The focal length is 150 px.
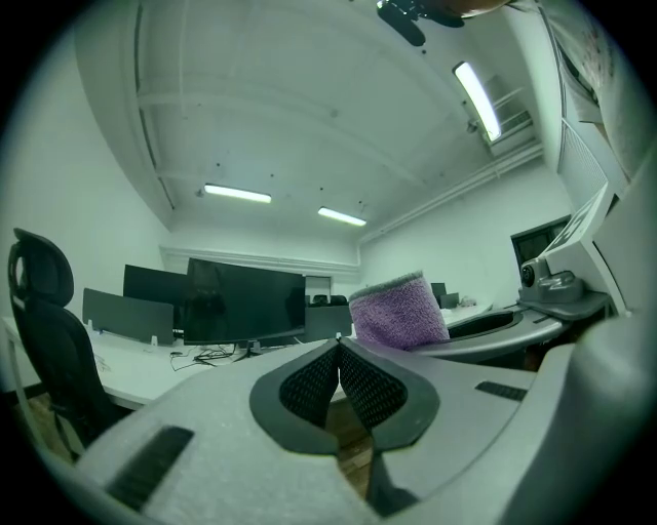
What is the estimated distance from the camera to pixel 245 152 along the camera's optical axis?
216.3 cm

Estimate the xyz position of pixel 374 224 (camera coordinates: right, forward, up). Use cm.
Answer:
(120.2, 449.4, 114.1)

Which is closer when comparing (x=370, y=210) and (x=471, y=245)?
(x=471, y=245)

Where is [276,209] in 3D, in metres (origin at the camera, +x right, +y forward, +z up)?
(-1.472, 3.730, 1.347)

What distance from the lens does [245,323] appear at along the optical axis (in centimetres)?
64.6

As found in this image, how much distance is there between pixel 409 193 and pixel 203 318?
13.617ft

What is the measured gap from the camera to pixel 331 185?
3.140m

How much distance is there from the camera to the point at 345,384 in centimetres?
9.2

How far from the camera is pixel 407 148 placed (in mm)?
2221

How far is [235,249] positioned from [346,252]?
309.8 centimetres

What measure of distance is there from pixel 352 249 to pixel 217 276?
4.527 metres

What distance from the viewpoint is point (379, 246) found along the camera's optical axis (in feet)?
13.944

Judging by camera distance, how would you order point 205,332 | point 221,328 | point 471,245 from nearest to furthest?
point 205,332 → point 221,328 → point 471,245

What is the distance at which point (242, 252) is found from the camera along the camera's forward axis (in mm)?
3381

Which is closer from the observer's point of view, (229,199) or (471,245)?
(471,245)

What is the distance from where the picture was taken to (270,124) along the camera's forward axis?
1.785m

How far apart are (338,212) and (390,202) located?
60.20 inches

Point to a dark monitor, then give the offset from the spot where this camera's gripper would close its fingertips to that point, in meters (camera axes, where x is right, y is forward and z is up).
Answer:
[244, 304], offset (-0.431, 0.553, -0.147)
